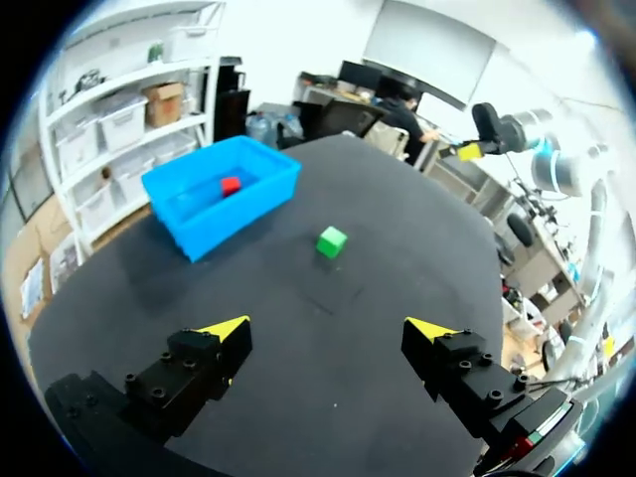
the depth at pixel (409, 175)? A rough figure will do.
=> 65 centimeters
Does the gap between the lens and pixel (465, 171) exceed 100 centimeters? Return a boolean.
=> true
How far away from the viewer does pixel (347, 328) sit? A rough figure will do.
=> 24 centimeters
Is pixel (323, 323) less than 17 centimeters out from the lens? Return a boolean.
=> false
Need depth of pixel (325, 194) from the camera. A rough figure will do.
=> 42 centimeters
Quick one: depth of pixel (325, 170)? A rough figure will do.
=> 50 centimeters
